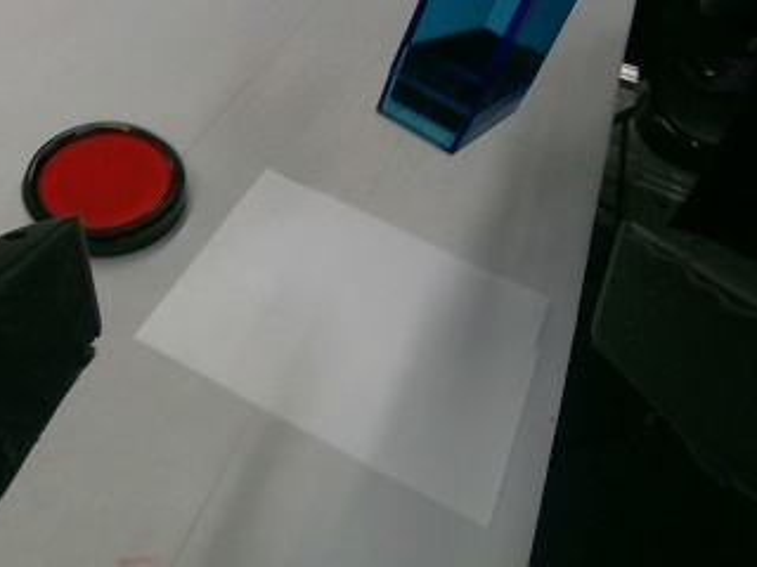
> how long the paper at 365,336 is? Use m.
0.148 m
